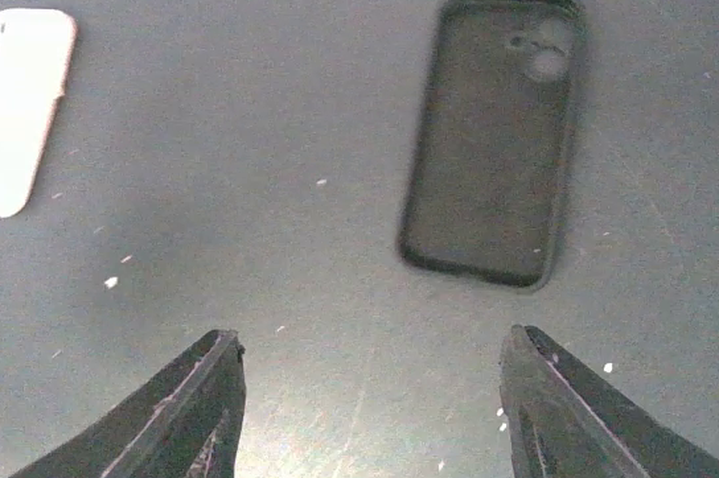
Query: Euclidean distance, fingertips → the black phone?
Result: roughly 18 centimetres
